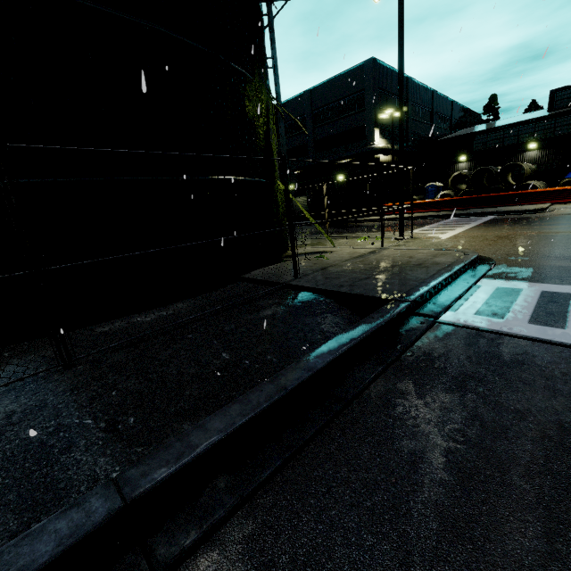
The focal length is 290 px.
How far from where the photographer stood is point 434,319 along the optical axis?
4633mm

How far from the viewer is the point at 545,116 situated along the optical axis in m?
26.9

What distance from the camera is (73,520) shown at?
1.82 m

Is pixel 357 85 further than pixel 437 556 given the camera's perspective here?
Yes

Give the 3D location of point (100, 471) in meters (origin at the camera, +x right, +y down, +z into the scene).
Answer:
(-1.72, 1.73, 2.65)

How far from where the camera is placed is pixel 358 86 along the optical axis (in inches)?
1156

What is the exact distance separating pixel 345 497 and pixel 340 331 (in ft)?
10.7

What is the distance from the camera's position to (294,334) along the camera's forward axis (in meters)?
4.99

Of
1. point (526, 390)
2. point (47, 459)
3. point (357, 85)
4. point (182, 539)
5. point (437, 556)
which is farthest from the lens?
point (357, 85)

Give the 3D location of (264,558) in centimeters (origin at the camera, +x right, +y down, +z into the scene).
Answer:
(-13, 168, 176)

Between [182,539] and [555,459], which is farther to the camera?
[555,459]

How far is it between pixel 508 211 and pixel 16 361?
25.9 m

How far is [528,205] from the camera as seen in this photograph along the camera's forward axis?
73.6 feet

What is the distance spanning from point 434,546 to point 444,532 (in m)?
0.12

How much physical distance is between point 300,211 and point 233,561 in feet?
131

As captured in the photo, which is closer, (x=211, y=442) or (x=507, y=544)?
(x=507, y=544)

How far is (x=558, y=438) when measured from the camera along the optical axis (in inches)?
92.5

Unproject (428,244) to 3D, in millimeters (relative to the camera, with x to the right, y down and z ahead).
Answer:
(5670, -1643, 11305)

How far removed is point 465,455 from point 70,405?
13.5 ft

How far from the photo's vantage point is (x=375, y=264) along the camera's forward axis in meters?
8.13

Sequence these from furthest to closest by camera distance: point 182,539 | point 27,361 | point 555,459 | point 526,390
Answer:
point 27,361, point 526,390, point 555,459, point 182,539

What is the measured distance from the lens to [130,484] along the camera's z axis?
80.2 inches

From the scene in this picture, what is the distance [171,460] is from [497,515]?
2.28 metres
